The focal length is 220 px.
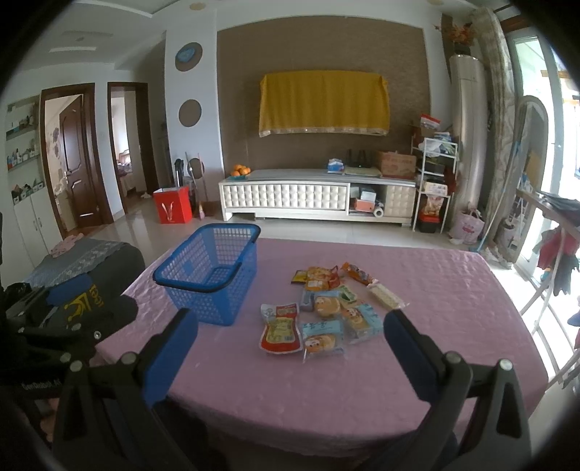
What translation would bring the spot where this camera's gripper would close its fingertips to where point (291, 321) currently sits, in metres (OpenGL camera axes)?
(0.001, -0.117, -0.302)

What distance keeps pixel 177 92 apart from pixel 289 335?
256.4cm

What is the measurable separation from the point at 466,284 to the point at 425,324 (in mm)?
229

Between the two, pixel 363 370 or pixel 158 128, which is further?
pixel 158 128

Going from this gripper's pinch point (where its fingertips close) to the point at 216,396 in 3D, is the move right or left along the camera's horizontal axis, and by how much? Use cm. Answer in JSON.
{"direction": "left", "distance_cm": 12.1}

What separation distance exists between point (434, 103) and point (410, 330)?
2.288 m

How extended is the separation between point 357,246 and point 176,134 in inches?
89.91

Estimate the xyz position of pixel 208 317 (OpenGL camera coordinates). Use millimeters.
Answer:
(-167, -147, -415)

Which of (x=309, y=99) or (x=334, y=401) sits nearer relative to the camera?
(x=334, y=401)

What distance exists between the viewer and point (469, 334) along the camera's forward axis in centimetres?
33.5

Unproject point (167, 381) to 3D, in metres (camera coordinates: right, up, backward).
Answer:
(-0.051, -0.056, -0.069)

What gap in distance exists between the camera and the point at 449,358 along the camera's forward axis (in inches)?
2.45

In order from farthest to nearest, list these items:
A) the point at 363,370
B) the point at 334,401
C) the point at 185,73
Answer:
the point at 185,73, the point at 363,370, the point at 334,401

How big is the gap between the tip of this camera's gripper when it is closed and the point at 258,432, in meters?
0.270

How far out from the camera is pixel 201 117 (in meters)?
1.858

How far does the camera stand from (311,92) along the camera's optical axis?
5.165 feet

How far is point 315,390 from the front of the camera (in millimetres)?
301

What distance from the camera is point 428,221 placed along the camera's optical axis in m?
1.613

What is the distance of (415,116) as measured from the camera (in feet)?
5.037

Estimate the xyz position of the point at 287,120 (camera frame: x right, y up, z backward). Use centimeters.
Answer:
(-2.5, 110.6, -173.7)

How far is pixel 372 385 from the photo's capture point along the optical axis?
29.7cm

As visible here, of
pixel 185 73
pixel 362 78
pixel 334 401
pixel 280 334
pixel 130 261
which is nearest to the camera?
pixel 334 401

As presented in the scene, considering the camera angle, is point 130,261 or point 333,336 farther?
point 130,261

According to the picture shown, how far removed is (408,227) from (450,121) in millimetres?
1160

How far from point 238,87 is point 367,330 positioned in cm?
224.0

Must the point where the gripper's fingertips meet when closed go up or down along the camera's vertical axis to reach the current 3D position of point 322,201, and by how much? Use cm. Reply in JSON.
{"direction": "up", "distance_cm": 40.1}

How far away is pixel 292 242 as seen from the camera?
0.727 meters
